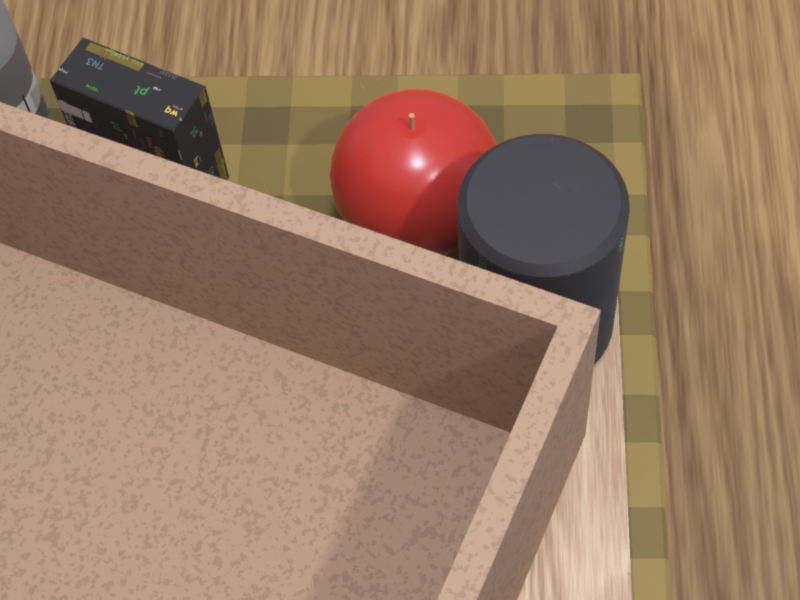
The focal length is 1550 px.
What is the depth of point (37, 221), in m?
0.75
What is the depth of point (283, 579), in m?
0.70
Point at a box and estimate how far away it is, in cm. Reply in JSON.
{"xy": [139, 107], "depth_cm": 74.1}
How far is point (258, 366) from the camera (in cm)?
75.3
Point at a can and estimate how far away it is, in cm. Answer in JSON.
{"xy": [548, 220], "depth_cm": 66.0}
